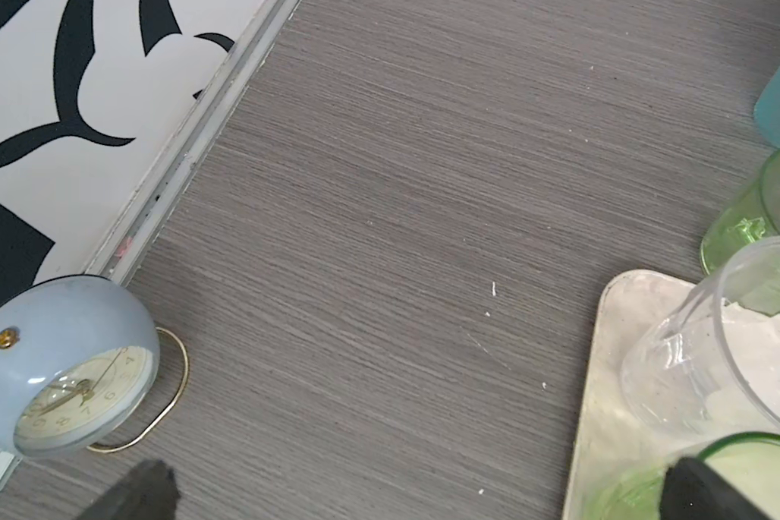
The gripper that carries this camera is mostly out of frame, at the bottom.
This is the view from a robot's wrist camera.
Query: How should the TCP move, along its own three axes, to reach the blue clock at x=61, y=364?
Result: 0.169 m to the left; 0.089 m down; 0.124 m forward.
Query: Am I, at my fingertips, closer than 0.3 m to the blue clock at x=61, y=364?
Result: Yep.
